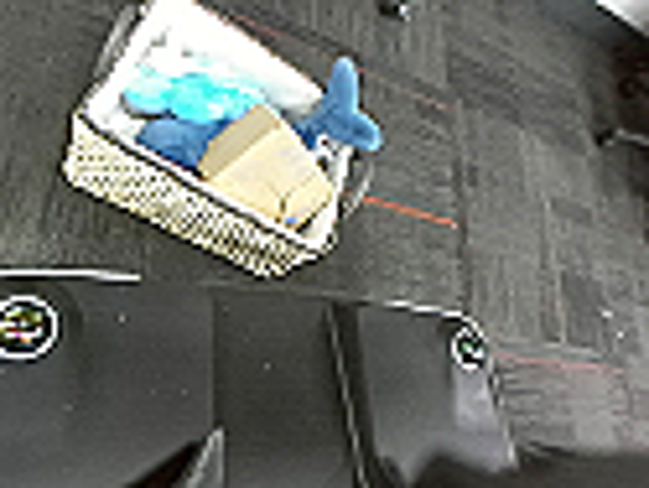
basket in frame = yes
